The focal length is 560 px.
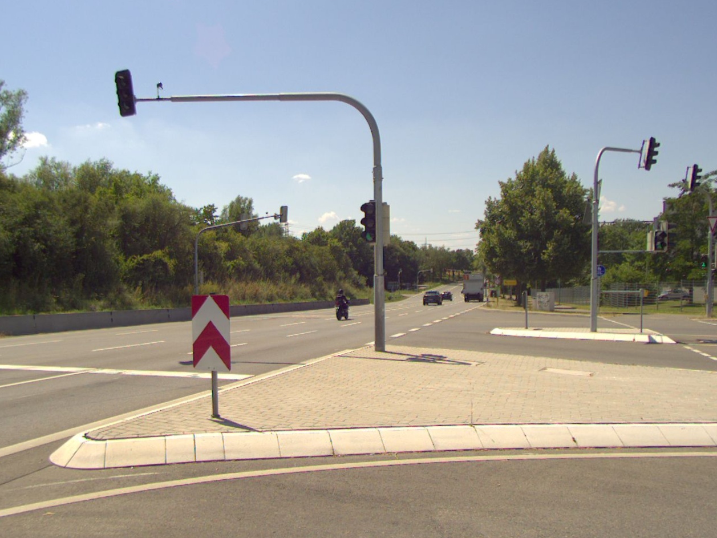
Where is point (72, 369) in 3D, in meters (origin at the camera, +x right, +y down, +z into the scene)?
(-5.43, 1.82, 10.02)

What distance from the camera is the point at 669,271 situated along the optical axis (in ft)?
152

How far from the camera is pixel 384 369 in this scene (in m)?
8.92

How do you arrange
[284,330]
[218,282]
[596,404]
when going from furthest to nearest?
1. [218,282]
2. [284,330]
3. [596,404]

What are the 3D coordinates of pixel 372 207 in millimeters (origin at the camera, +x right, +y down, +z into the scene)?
(263, -1224, 11990)

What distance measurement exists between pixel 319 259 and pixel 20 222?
46419mm

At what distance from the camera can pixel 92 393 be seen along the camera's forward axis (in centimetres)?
760

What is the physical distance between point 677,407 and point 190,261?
39.8 meters

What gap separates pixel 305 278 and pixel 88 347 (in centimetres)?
4694

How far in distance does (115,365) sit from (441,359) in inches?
250

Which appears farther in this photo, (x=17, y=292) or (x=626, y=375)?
(x=17, y=292)

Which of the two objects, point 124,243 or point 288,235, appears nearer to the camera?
point 124,243

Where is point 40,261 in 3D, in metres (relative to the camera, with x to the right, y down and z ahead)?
(-16.30, -0.39, 27.11)

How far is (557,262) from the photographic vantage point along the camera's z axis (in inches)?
1607

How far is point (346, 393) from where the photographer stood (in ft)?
23.0

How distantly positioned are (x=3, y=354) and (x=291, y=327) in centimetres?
1044

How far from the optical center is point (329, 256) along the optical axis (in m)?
73.0

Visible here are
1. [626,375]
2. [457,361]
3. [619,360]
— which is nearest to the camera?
[626,375]

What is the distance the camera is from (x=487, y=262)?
44.2m

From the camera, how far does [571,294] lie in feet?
243

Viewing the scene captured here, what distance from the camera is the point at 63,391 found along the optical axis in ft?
25.4

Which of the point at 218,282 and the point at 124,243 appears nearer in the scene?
the point at 124,243

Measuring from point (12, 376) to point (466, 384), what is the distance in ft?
25.5
